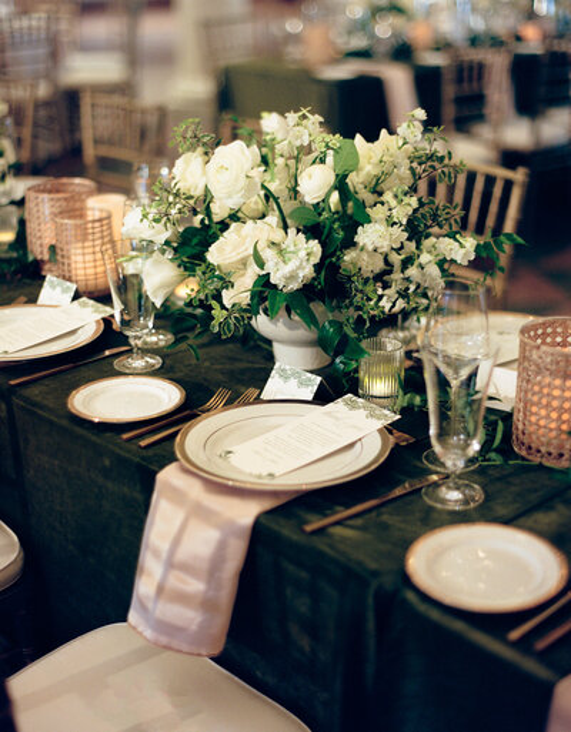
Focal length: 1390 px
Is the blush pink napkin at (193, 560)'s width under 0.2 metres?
Yes.
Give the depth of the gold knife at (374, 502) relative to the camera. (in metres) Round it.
About 1.7 metres.
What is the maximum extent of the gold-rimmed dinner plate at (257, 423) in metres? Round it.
About 0.3 metres.
